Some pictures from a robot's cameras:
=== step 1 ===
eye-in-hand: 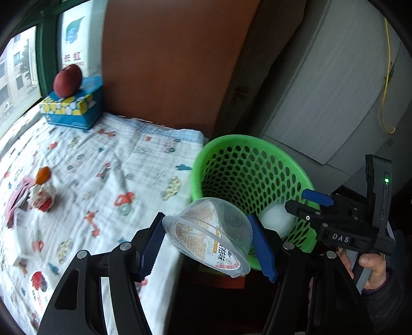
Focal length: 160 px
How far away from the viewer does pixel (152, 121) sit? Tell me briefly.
About 14 in from the camera.
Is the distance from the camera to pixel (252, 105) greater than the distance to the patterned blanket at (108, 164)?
Yes
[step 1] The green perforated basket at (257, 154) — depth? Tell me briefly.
Roughly 14 in from the viewpoint.
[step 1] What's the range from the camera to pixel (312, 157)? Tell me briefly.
24 in, roughly.
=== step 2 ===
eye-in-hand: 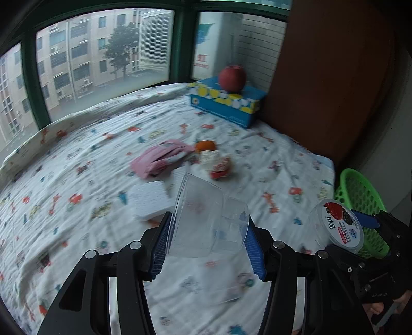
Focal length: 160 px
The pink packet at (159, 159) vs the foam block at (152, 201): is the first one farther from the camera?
Yes
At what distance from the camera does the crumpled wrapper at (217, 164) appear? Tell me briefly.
The crumpled wrapper at (217, 164) sits about 11 in away.
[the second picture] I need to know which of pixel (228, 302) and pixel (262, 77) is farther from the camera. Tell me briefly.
The farther one is pixel (262, 77).
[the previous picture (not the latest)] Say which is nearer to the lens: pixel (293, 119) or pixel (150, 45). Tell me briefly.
I'd say pixel (150, 45).
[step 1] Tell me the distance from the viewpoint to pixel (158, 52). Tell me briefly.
Somewhere near 9 in.
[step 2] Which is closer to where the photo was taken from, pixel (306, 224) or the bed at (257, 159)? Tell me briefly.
It's pixel (306, 224).
